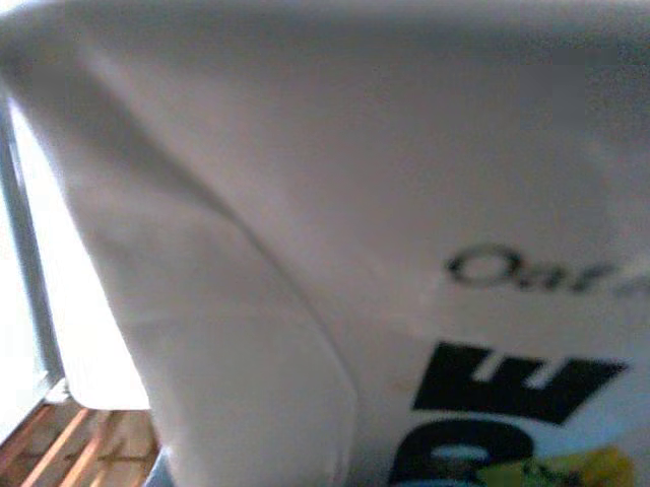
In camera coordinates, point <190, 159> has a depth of 6 centimetres.
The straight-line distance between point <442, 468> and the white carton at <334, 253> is 7 centimetres.
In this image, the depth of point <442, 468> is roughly 10 centimetres.
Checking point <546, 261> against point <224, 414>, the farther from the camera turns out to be point <224, 414>.
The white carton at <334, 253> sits 7 centimetres from the camera.
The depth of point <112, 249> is 7 centimetres.
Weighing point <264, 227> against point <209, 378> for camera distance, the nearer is point <264, 227>.
